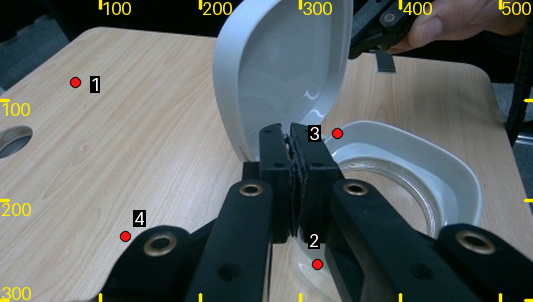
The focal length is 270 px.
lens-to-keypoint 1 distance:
37.0 cm.
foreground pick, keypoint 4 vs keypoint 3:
Keypoint 3.
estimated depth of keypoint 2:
20.1 cm.
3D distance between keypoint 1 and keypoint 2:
38.6 cm.
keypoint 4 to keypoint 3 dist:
19.3 cm.
